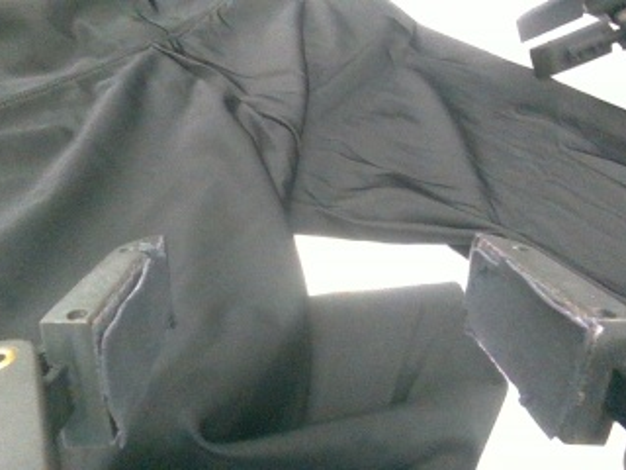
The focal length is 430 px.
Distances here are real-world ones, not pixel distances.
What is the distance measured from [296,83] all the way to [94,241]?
0.153m

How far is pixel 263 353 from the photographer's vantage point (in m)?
0.152

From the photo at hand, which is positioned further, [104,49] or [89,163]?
[104,49]

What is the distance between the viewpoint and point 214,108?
22.7cm

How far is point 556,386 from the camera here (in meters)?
0.074

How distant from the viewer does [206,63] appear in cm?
25.0

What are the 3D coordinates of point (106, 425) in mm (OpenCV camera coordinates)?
(-33, 31, 65)

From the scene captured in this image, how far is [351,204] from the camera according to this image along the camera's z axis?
20.5 cm

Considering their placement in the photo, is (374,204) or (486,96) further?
(486,96)

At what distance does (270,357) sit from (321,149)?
0.116 m

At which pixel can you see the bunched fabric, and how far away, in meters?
(235, 294), 0.163 meters

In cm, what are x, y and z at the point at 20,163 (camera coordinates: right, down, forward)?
(-13.0, -3.2, 17.8)

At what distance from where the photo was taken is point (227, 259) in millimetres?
172

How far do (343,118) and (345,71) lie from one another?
4.9 cm

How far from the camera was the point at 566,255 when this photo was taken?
8.50 inches

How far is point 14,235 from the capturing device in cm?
15.6

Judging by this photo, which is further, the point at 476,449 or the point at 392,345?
the point at 392,345

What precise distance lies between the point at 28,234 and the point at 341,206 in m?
0.134
